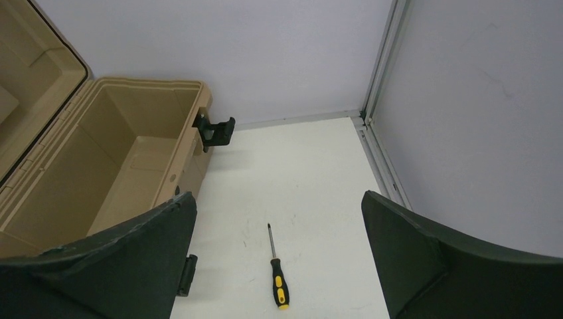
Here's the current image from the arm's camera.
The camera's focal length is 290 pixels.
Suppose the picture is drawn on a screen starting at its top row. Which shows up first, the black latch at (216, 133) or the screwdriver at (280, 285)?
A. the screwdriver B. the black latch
B.
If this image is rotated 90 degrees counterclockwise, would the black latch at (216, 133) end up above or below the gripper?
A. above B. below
B.
